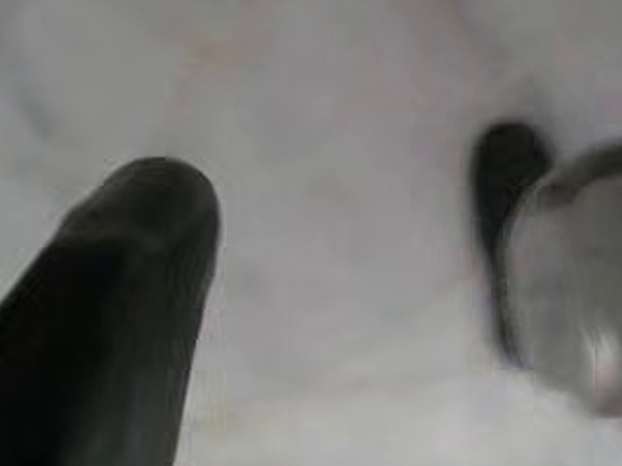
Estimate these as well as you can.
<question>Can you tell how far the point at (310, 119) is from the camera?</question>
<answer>Approximately 23.3 in.</answer>
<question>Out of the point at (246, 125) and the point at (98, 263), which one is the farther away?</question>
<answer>The point at (246, 125).</answer>
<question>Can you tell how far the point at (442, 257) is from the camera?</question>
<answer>Approximately 23.3 in.</answer>
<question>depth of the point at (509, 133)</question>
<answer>Approximately 22.2 in.</answer>
